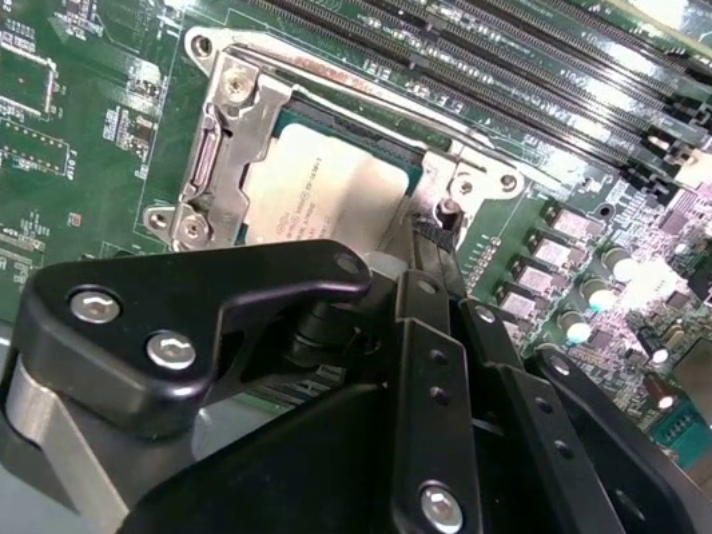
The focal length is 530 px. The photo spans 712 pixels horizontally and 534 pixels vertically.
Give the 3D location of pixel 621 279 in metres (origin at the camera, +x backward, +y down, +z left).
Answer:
(-0.160, 0.004, -0.083)

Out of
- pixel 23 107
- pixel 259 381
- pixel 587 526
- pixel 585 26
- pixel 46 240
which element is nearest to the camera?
pixel 587 526

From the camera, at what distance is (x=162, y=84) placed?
0.151 m

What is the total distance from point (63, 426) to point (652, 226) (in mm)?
161

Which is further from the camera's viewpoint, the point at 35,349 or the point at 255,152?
the point at 255,152

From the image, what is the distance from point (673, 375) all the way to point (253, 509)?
0.175 meters

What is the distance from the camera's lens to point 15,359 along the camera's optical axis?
0.246 feet

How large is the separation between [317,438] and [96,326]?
1.30 inches

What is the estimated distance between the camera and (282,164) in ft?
0.494

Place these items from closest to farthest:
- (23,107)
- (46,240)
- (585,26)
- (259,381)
(259,381)
(585,26)
(23,107)
(46,240)

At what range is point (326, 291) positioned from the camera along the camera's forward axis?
0.341 ft

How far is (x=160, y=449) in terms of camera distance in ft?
0.232

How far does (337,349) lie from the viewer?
0.364ft

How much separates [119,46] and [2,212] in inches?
2.78

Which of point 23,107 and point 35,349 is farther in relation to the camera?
point 23,107

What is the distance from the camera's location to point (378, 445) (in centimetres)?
7.5

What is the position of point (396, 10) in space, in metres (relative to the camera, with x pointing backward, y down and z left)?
(-0.135, -0.065, -0.010)

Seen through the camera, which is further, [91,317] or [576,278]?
[576,278]

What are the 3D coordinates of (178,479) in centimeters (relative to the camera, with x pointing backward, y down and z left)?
(-6.1, 2.4, 2.0)

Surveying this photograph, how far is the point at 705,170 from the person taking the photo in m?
0.132

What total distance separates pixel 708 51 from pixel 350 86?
0.310ft

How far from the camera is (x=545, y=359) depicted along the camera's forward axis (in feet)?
0.383

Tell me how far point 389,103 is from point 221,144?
49 millimetres
